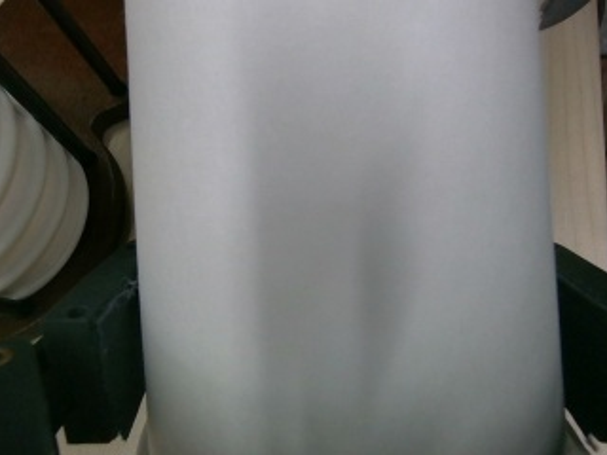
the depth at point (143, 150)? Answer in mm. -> About 55 mm.
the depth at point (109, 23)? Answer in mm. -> About 203 mm.
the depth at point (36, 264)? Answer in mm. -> About 146 mm.
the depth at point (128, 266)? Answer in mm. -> About 69 mm.
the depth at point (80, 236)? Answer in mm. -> About 160 mm.
